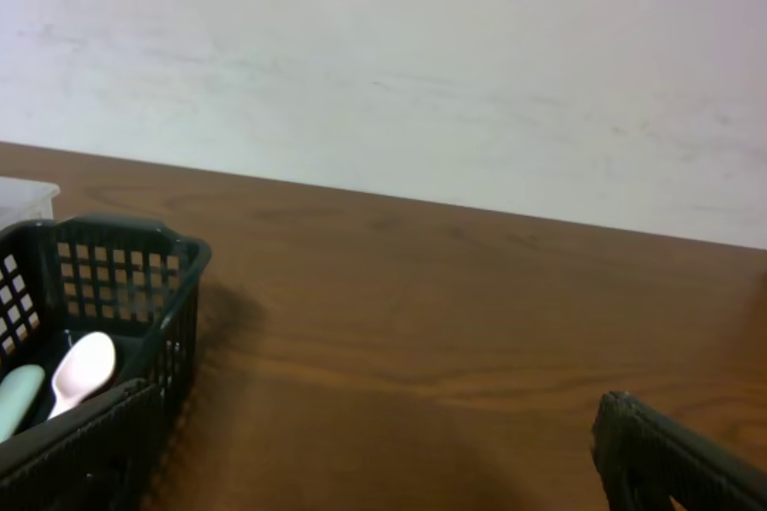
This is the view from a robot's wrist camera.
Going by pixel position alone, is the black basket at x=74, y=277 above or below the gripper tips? Above.
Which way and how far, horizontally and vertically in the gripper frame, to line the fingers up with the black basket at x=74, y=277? 8.1 inches to the left, 2.8 inches down.
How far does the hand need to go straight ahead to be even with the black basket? Approximately 7.9 inches.
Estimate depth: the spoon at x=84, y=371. Approximately 11.3 inches.
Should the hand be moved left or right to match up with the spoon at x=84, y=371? Left.
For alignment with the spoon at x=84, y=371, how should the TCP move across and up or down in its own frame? 7.2 inches to the left, 4.6 inches down.
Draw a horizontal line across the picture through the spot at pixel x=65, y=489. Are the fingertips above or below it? Above.
